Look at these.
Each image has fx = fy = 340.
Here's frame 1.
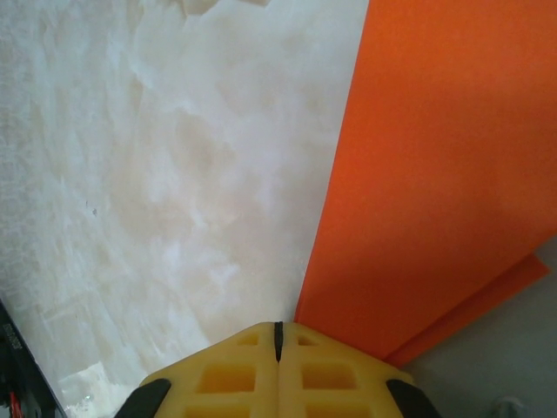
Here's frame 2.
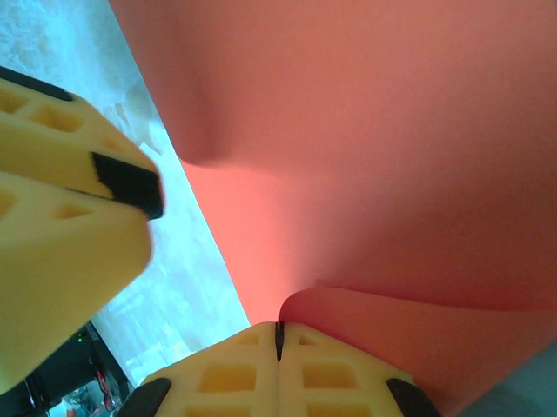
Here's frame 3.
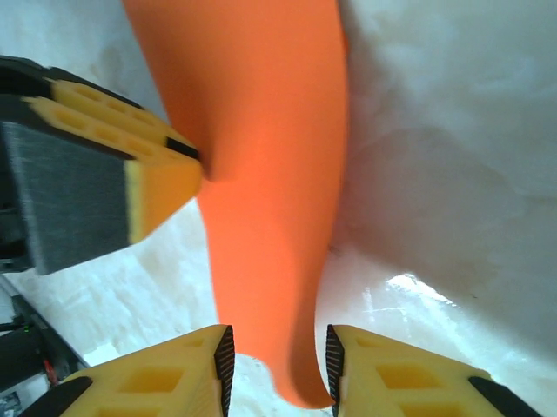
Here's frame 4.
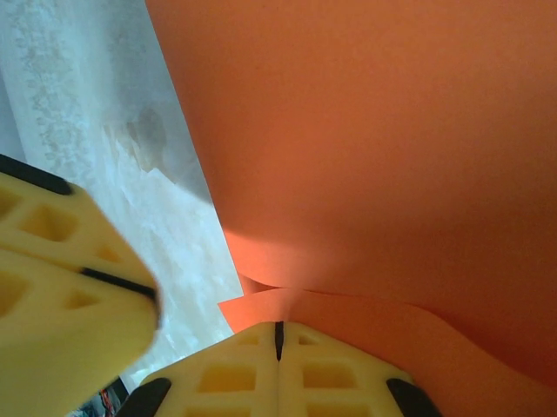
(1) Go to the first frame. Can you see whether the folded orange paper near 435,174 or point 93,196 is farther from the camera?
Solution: point 93,196
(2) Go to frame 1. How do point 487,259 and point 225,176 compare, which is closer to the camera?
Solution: point 487,259
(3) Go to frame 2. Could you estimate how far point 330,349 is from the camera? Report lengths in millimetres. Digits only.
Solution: 74
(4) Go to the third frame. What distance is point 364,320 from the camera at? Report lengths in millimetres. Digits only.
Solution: 123
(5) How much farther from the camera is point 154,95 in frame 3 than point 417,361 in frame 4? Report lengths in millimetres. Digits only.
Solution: 109
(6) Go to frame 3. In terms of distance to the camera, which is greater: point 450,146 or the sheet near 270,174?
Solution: sheet near 270,174
